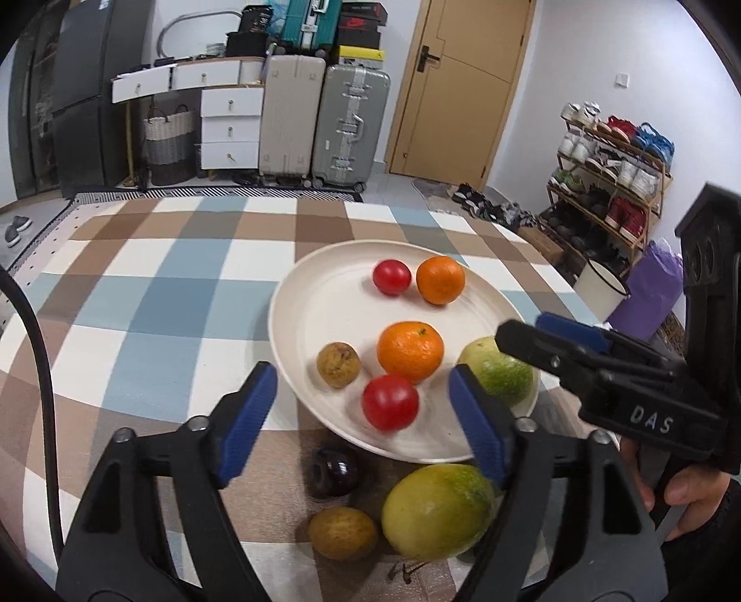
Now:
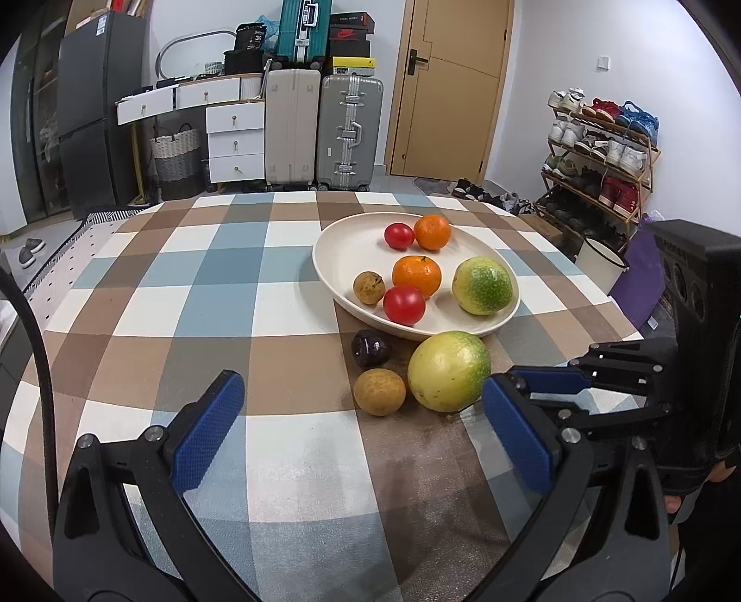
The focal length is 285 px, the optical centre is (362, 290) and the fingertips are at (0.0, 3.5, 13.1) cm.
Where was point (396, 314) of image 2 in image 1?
[377, 418]
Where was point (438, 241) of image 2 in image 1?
[445, 294]
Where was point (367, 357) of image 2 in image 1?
[331, 483]
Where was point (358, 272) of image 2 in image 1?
[325, 341]
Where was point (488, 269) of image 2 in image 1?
[505, 365]
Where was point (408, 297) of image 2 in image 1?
[395, 394]
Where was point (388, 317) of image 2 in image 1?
[366, 419]
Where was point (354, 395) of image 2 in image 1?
[310, 535]
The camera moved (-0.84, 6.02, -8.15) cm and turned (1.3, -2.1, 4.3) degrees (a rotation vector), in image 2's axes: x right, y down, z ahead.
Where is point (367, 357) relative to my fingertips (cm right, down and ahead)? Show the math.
In image 1: (331, 483)
Lens distortion: too large to triangulate
Depth by eye ≈ 20.6 cm
Right of the camera = (x - centre x) × depth / focal length = (367 - 362) × 20.6 / 285 = 0.4 cm
Down from the camera = (y - centre y) × depth / focal length = (357 - 290) × 20.6 / 285 = 4.8 cm
From the fingertips = (right, down, depth) - fingertips = (0.4, 4.8, 20.6) - (0.0, 3.5, 13.1) = (0.4, 1.3, 7.5) cm
Would the fingertips close on that exact spot? no
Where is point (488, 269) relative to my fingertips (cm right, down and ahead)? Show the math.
In image 1: (505, 365)
Lens distortion: too large to triangulate
Depth by eye ≈ 25.0 cm
Right of the camera ≈ 11.8 cm
Down from the camera ≈ -2.0 cm
From the fingertips = (right, down, depth) - fingertips = (11.8, -2.0, 25.0) - (0.0, 3.5, 13.1) = (11.8, -5.5, 11.9) cm
Would the fingertips close on that exact spot? no
